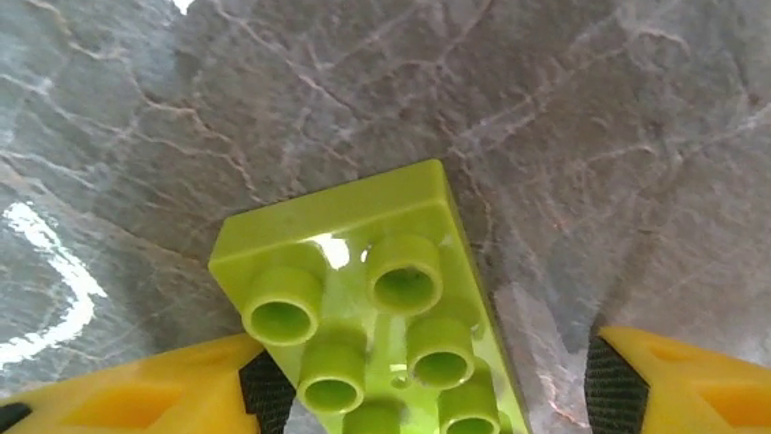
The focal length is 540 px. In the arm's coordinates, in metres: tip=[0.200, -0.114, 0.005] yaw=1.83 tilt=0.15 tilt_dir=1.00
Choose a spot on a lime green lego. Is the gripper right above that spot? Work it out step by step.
Lime green lego: at (395, 343)
Spot straight below the gripper: (436, 351)
Error right in the image ~ -0.006 m
Error up in the image ~ 0.016 m
Image right, in the arm's axes = (cos(yaw), sin(yaw)) = (cos(1.83), sin(1.83)) = (-0.256, 0.967)
Image up, in the arm's axes = (-sin(yaw), cos(yaw)) = (-0.967, -0.256)
Move = error right * image right + error up * image up = -0.006 * (-0.256, 0.967) + 0.016 * (-0.967, -0.256) = (-0.014, -0.010) m
New position = tip + move = (0.200, -0.114) + (-0.014, -0.010) = (0.186, -0.124) m
Distance to move = sqrt((-0.014)**2 + (-0.010)**2) = 0.017 m
Lined up (within 0.02 m)? 0.017 < 0.02, so yes
